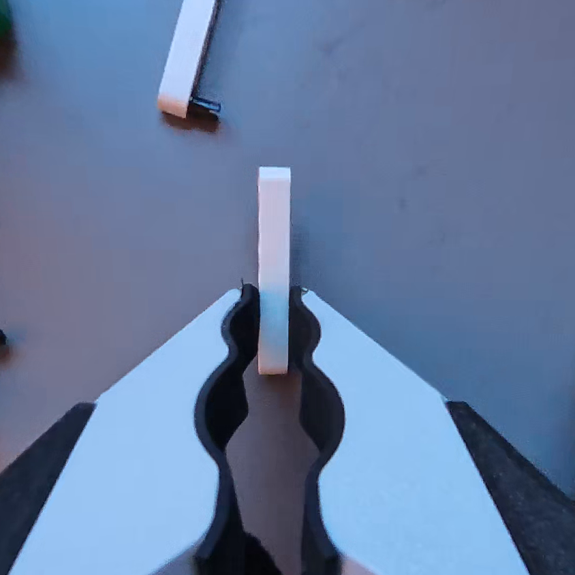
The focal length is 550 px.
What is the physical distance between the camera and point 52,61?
15.3 cm

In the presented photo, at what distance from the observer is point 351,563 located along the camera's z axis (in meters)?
0.065

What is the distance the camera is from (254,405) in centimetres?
15.6

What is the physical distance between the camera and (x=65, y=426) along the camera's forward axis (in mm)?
88

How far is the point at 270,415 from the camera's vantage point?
0.512 feet

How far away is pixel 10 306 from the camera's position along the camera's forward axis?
14.8 centimetres

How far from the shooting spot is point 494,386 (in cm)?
16.6
